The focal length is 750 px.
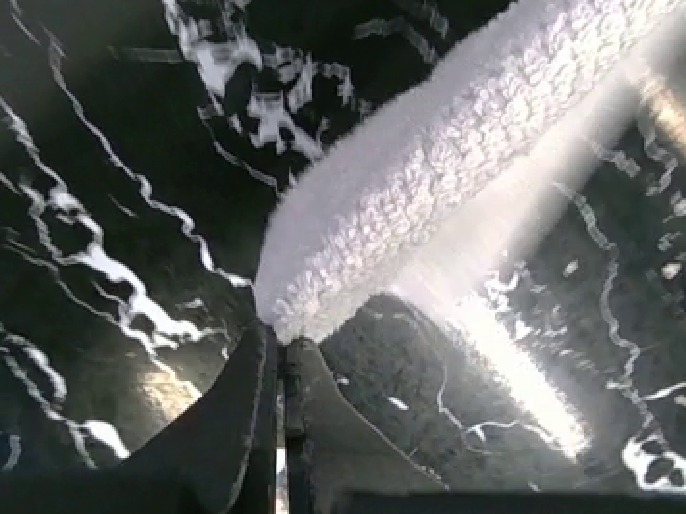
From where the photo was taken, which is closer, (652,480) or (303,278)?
(303,278)

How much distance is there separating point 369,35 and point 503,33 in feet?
0.650

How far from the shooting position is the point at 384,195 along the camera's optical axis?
13.6cm

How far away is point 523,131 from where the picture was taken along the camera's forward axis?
13.6 cm

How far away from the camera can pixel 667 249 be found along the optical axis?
14.24 inches

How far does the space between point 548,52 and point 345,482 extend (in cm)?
8.9

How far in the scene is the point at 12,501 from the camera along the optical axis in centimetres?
3.3

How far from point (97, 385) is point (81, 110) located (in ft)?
0.402

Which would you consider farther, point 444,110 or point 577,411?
point 577,411

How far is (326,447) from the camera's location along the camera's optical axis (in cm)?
8.8

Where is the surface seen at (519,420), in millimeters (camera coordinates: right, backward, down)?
(83, -360, 77)

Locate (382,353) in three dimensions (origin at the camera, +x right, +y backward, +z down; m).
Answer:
(0.018, -0.348, 0.044)

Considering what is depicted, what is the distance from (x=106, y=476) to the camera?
0.035 m

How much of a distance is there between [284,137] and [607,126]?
149 millimetres

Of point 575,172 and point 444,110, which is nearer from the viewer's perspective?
point 444,110

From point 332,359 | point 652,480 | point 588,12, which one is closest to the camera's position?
point 588,12

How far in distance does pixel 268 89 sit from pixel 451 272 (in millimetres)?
117

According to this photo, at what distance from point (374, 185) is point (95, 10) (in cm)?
23.1

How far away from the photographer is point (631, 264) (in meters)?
0.360

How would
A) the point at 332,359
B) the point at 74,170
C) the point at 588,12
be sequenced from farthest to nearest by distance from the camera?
1. the point at 332,359
2. the point at 74,170
3. the point at 588,12

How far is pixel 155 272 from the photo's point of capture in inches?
13.01

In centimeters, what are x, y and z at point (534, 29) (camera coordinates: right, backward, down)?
(3.4, -13.6, -4.1)

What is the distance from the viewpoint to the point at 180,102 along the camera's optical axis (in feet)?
1.066
